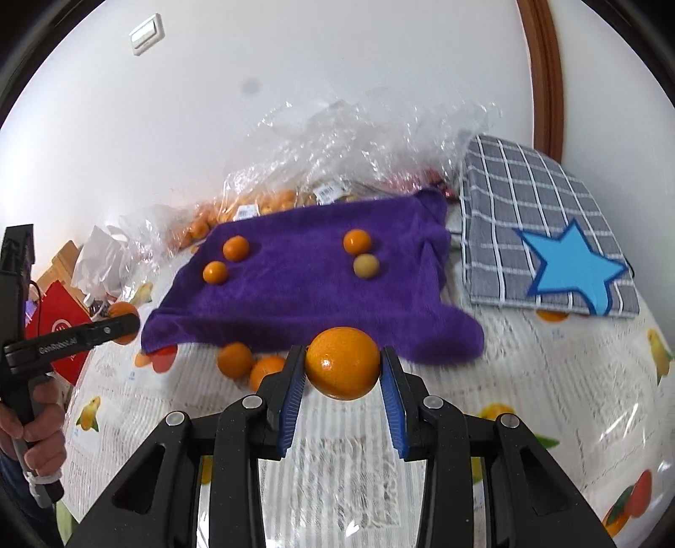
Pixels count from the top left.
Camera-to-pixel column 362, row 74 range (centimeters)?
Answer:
36.3 centimeters.
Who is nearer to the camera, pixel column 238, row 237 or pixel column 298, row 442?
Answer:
Pixel column 298, row 442.
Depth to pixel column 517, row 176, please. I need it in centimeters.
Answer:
29.6 centimeters.
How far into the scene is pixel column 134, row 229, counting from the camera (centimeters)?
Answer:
38.9 centimeters.
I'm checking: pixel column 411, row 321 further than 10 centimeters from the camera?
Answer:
Yes.
